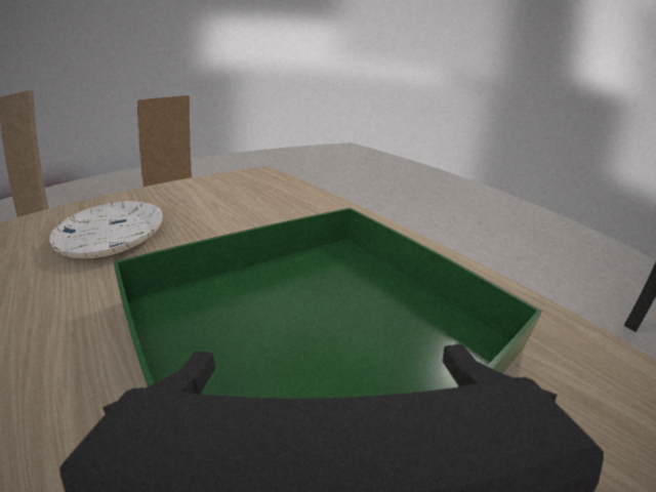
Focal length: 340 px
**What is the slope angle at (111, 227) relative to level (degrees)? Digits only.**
0

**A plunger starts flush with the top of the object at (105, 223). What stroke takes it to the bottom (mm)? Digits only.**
15

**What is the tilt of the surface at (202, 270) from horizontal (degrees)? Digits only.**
90

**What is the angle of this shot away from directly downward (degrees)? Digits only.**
63

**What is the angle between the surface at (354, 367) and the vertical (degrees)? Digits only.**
90

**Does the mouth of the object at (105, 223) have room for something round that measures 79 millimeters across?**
yep

